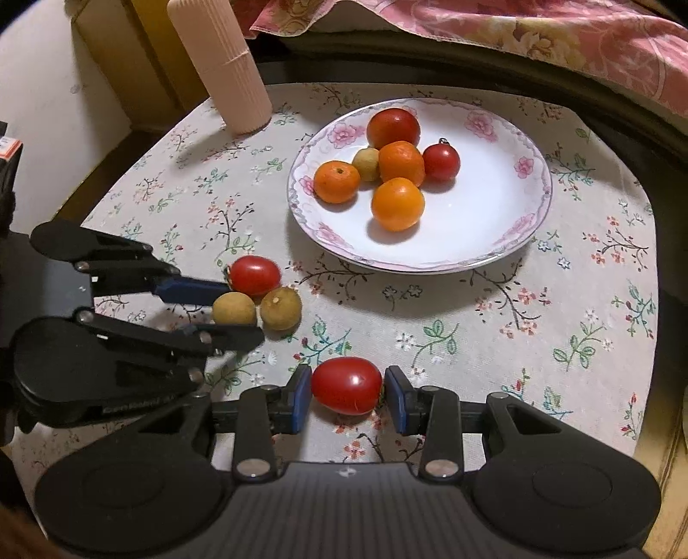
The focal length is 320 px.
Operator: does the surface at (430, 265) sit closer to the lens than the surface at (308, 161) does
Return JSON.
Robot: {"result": true}
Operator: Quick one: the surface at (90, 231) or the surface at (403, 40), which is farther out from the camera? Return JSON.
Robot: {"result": "surface at (403, 40)"}
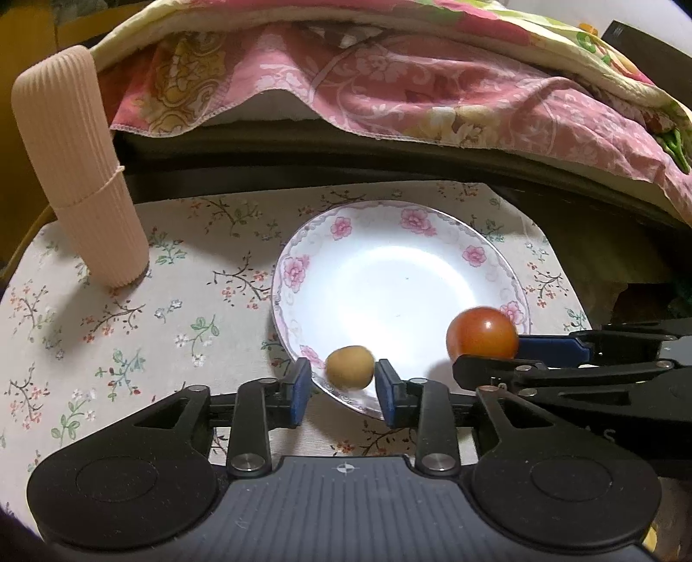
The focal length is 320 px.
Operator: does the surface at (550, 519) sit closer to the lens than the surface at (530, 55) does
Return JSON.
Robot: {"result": true}
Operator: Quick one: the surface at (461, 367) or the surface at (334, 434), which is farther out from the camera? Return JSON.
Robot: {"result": "surface at (334, 434)"}
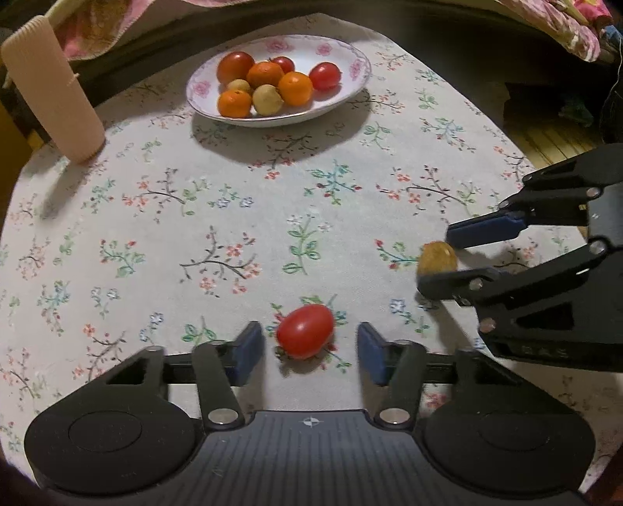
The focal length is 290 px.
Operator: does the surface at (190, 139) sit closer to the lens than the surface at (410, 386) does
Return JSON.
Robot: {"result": false}
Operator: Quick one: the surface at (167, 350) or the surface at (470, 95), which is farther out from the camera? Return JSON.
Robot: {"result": "surface at (470, 95)"}
